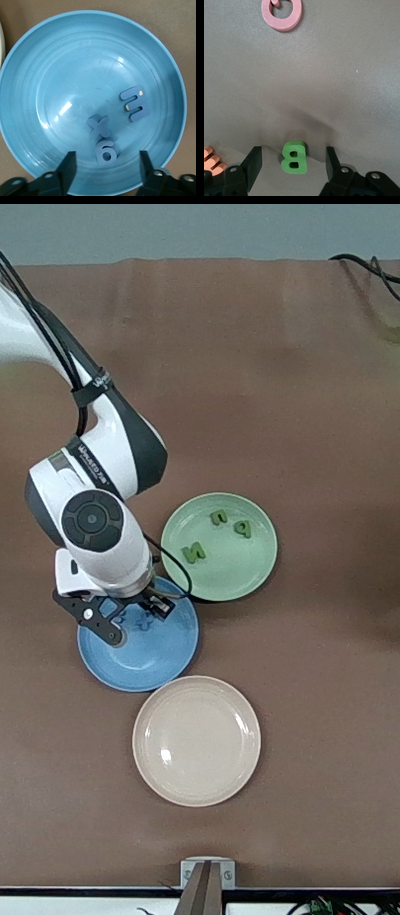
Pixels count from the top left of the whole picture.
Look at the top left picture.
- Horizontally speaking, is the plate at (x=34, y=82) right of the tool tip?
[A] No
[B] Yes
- [A] No
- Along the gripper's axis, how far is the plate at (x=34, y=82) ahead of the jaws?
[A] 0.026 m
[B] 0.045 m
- [A] 0.026 m
